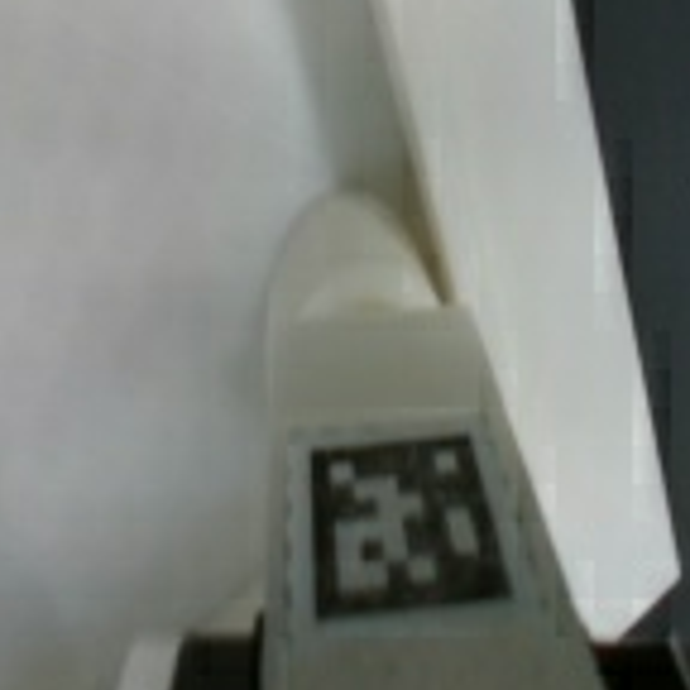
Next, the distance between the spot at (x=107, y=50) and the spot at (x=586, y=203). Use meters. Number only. 0.084
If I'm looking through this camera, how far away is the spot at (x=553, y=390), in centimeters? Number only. 13.0
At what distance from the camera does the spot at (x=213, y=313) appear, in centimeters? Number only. 14.6
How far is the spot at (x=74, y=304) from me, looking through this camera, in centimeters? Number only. 14.3
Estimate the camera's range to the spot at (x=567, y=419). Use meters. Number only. 0.131
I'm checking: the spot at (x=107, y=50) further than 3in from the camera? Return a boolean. true
